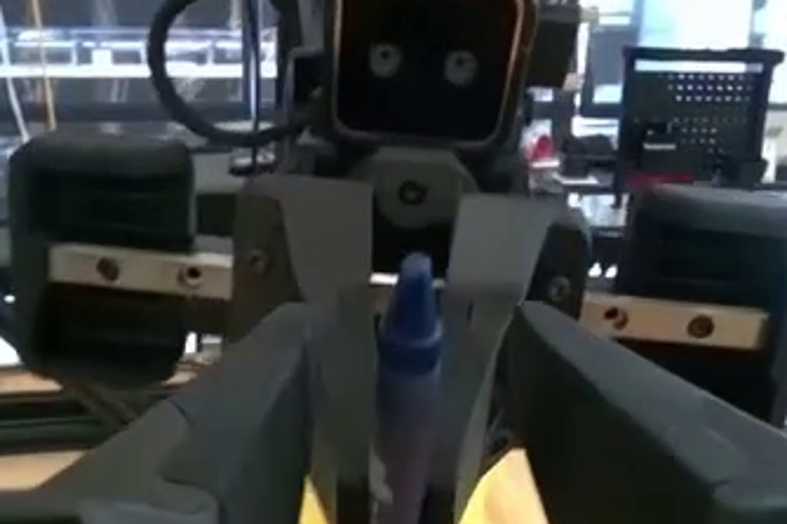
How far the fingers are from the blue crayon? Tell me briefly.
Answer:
Around 0.8 cm, I'd say.
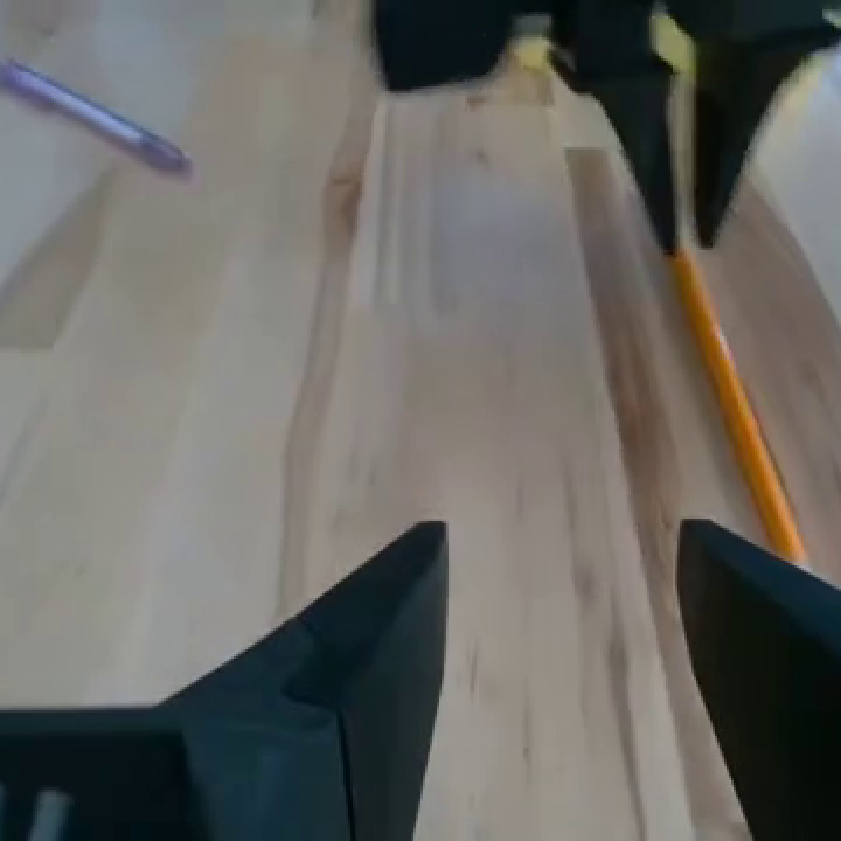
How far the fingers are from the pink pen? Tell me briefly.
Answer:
Around 37.8 cm, I'd say.
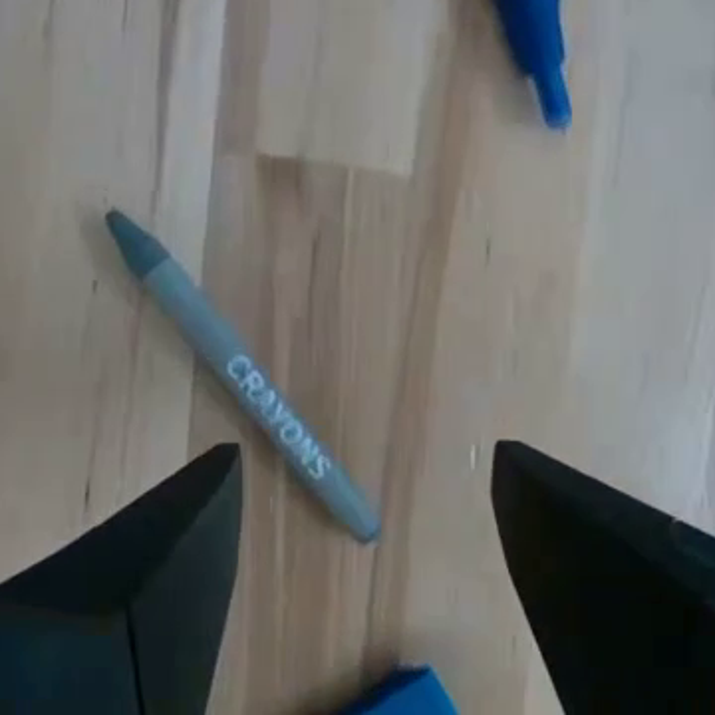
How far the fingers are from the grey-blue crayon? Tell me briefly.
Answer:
Around 4.7 cm, I'd say.
